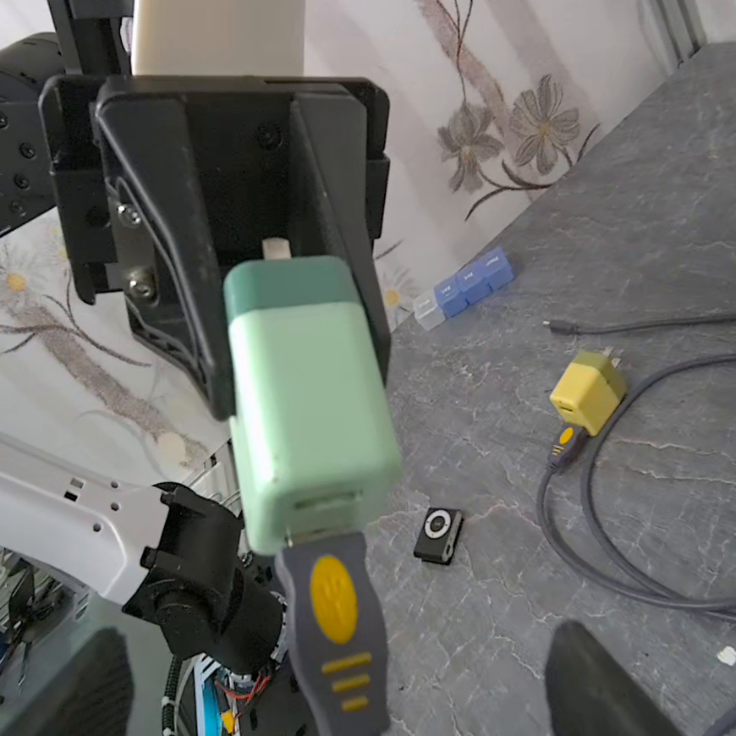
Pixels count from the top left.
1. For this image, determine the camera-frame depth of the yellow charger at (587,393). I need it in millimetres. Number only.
413
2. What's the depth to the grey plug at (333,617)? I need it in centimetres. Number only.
10.3
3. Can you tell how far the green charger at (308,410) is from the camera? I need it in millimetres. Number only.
102
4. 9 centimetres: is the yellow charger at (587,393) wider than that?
No
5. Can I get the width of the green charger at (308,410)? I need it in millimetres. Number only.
28
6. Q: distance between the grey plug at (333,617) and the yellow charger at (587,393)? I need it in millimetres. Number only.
362
